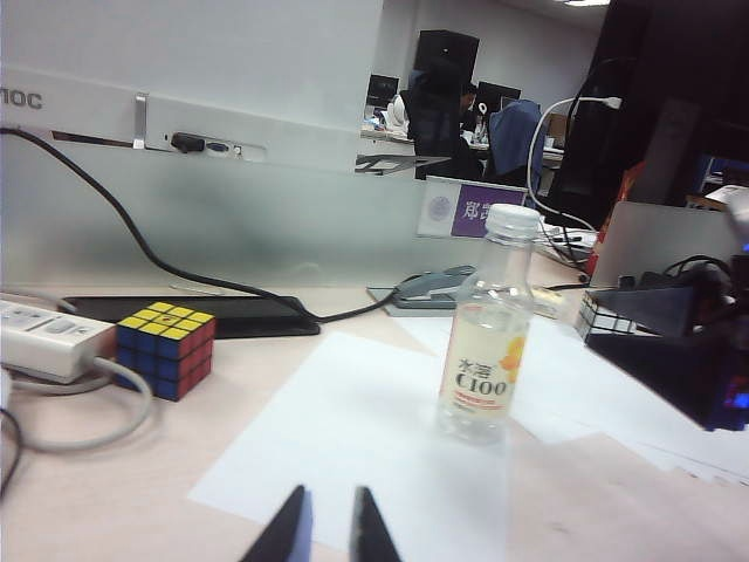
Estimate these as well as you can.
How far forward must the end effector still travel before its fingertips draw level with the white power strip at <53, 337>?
280 millimeters
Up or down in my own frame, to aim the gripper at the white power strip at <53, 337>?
down
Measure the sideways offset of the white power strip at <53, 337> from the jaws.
left: 254 millimeters
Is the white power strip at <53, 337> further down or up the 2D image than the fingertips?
up
